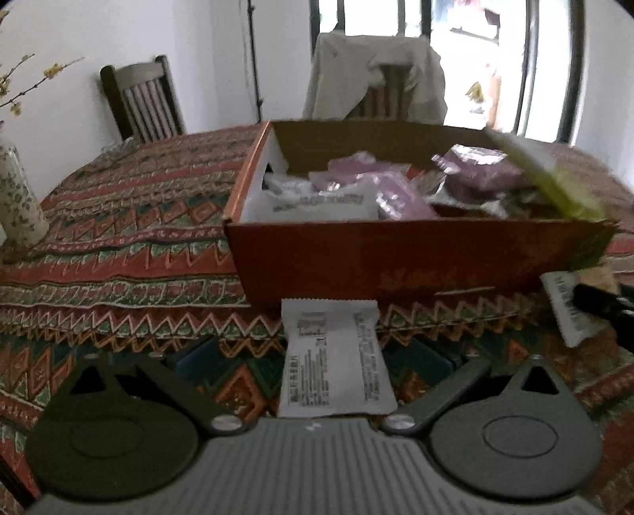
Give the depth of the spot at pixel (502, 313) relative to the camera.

19cm from the camera.

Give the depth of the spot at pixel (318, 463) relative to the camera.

5cm from the camera.

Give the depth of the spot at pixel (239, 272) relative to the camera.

18cm from the camera.

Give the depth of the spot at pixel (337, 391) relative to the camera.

14cm from the camera.

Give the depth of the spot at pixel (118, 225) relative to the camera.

30cm from the camera.

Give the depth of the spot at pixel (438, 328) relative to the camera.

18cm from the camera.

